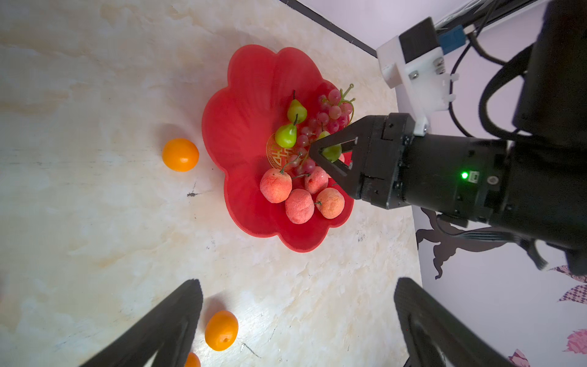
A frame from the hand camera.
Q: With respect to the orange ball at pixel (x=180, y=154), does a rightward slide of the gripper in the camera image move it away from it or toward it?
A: away from it
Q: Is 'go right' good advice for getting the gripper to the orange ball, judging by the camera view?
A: no
